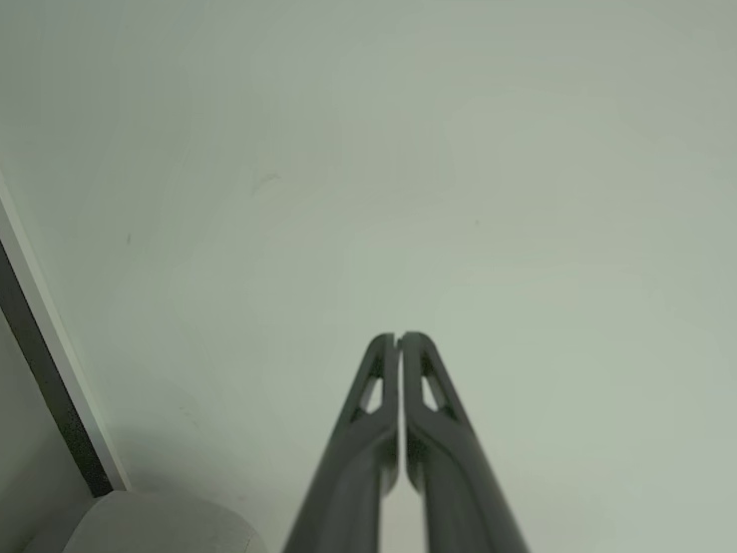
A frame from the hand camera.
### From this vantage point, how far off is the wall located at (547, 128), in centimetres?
About 51 cm.

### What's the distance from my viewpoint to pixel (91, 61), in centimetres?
About 50 cm.

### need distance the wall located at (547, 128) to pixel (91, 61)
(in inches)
About 18 in.

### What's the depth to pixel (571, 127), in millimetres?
About 508 mm.

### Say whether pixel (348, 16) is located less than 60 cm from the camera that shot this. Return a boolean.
True

